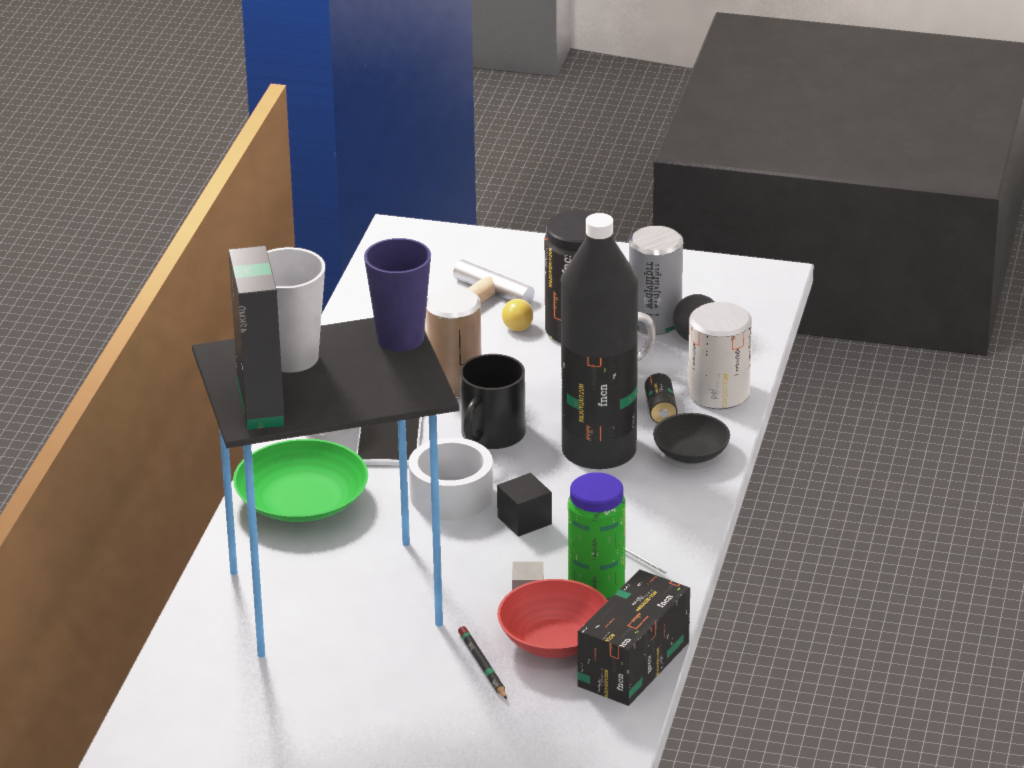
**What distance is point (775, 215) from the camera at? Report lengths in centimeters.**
573 centimeters

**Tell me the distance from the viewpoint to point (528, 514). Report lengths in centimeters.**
382 centimeters

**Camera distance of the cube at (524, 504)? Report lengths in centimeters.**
381 centimeters

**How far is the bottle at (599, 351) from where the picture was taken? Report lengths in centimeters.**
385 centimeters

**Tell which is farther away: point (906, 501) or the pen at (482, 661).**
point (906, 501)

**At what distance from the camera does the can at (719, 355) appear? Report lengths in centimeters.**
399 centimeters

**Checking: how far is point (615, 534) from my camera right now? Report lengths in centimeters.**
368 centimeters

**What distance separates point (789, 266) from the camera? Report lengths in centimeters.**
431 centimeters

